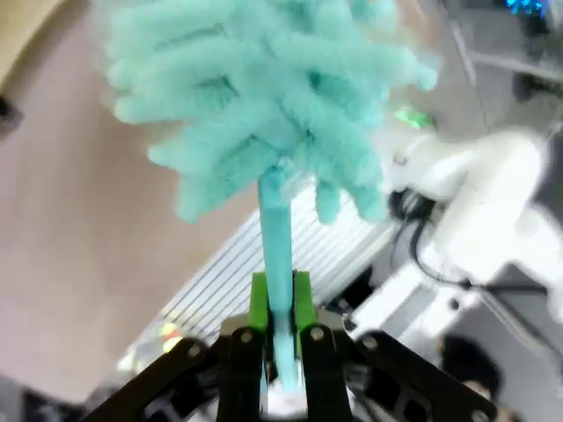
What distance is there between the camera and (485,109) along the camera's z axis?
1767mm

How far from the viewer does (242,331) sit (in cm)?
11.3

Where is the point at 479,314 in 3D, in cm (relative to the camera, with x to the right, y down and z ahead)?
(160.3, 79.9, 216.4)

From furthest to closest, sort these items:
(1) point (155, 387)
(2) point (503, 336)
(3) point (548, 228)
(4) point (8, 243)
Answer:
(2) point (503, 336), (3) point (548, 228), (4) point (8, 243), (1) point (155, 387)

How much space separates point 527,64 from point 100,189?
6.142ft

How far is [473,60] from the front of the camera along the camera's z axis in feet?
5.005

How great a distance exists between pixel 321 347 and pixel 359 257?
0.840m

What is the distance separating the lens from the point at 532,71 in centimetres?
113.3

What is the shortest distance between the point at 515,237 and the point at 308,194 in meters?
0.465

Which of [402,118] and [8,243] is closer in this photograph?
[8,243]

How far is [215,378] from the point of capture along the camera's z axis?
0.341 feet

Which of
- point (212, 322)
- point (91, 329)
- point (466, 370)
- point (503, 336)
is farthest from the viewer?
point (503, 336)

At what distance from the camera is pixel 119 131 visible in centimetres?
39.7

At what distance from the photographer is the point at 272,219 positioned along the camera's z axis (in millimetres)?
108

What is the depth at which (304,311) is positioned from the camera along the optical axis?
12.2 centimetres

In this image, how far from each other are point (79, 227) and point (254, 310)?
0.440 m

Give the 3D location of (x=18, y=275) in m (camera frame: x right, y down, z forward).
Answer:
(-0.470, 0.106, 0.422)

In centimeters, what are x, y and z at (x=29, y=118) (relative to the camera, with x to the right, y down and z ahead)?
(-35.3, -13.6, 33.1)

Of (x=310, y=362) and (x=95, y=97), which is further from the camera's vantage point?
(x=95, y=97)

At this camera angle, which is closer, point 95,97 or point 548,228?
point 95,97

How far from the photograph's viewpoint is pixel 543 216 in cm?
44.3

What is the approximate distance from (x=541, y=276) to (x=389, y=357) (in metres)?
0.627

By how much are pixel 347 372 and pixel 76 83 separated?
1.468ft
